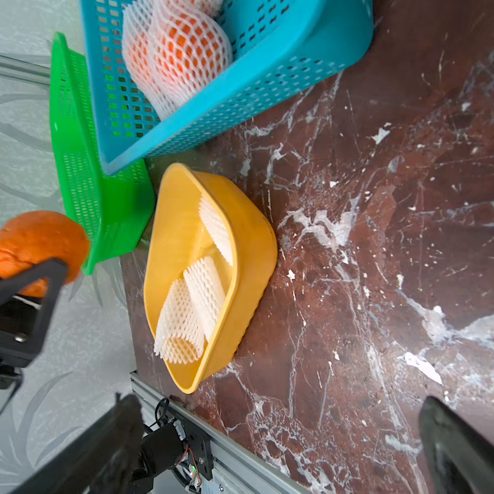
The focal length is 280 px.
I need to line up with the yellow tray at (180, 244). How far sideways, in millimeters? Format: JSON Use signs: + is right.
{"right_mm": -137}
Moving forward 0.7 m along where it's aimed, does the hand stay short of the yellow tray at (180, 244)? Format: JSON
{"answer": false}
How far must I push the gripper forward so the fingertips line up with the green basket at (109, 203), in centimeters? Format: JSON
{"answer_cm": 34.1}
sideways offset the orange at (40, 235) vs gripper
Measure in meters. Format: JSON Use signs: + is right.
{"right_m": -0.194}
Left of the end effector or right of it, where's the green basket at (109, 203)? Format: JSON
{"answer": "left"}
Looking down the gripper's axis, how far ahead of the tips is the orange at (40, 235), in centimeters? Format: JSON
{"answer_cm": 14.2}
